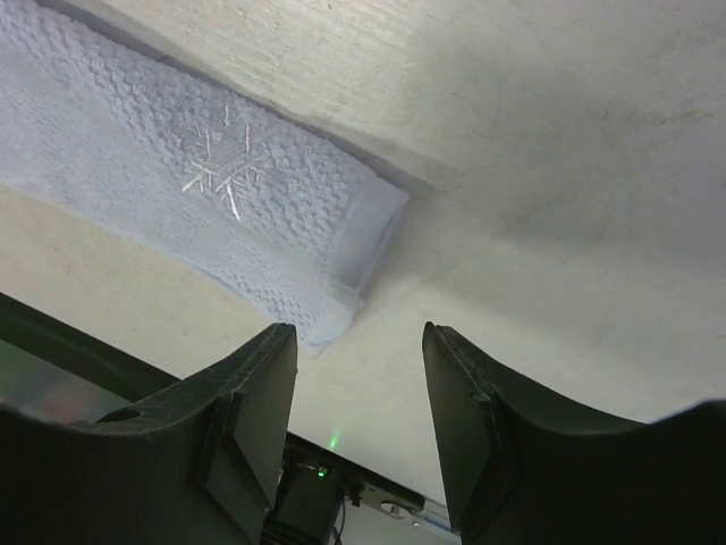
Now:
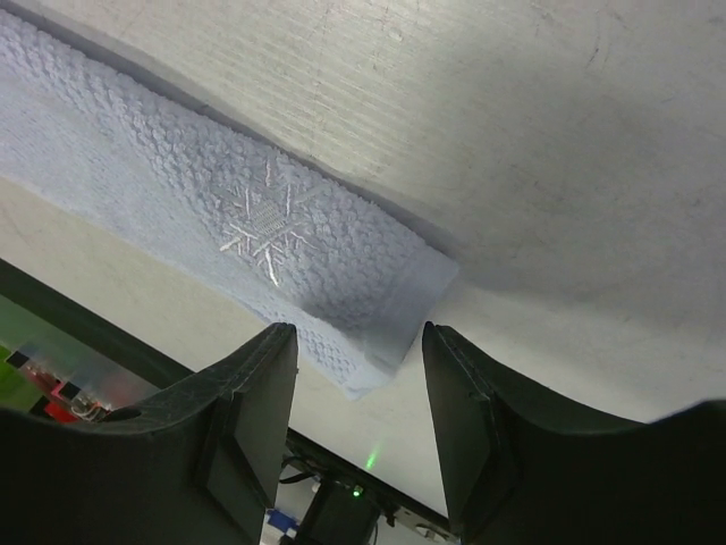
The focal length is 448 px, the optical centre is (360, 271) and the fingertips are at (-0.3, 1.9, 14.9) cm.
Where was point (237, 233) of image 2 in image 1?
[199, 170]
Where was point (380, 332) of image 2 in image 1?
[338, 260]
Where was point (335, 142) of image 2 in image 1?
[293, 85]
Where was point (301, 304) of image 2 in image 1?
[263, 236]
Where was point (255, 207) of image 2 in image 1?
[216, 145]
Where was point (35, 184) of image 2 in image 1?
out of view
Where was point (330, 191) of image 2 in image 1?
[287, 129]
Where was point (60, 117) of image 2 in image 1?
[9, 74]
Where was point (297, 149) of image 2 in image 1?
[256, 94]
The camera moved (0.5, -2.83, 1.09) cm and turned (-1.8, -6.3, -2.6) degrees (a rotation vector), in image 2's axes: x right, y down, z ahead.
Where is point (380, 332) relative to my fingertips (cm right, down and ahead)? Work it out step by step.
Same point in image 1: (338, 260)
Lens distortion: small
With the camera's turn undone = (338, 260) rotated by (1.8, 6.3, 2.6) degrees = (388, 246)
Disparity in y = 246 − 332 = -86 px
Pixels from centre = 246 − 271 = -25 px
Depth = (focal length × move down − pixels from centre × move ahead) ÷ disparity = (448 × (-2.83) − (-25) × 1.09) ÷ (-86) = (-1267.84 − (-27.25)) ÷ (-86) = -1240.59 ÷ (-86) = 14.4 cm
Right of the camera = (x − centre x) × depth ÷ focal length = (380 − 360) × 14.4 ÷ 448 = 0.6 cm
Down from the camera = (y − centre y) × depth ÷ focal length = (332 − 271) × 14.4 ÷ 448 = 2.0 cm
Offset = (right, down, depth) − fingertips = (0.6, 2.0, 14.4) − (-0.3, 1.9, 14.9) = (0.9, 0.1, -0.5) cm
Would the fingertips close on that exact spot? yes
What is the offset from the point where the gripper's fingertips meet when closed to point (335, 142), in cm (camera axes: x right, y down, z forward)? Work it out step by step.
Same point in image 1: (293, 85)
Lens distortion: small
With the camera's turn undone = (293, 85) rotated by (1.8, 6.3, 2.6) degrees = (351, 68)
Disparity in y = 68 − 142 = -74 px
Pixels from centre = 68 − 271 = -203 px
Depth = (focal length × move down − pixels from centre × move ahead) ÷ disparity = (448 × (-2.83) − (-203) × 1.09) ÷ (-74) = (-1267.84 − (-221.27)) ÷ (-74) = -1046.57 ÷ (-74) = 14.1 cm
Right of the camera = (x − centre x) × depth ÷ focal length = (335 − 360) × 14.1 ÷ 448 = -0.8 cm
Down from the camera = (y − centre y) × depth ÷ focal length = (142 − 271) × 14.1 ÷ 448 = -4.1 cm
Offset = (right, down, depth) − fingertips = (-0.8, -4.1, 14.1) − (-0.3, 1.9, 14.9) = (-0.5, -6.0, -0.8) cm
Would the fingertips close on that exact spot? no
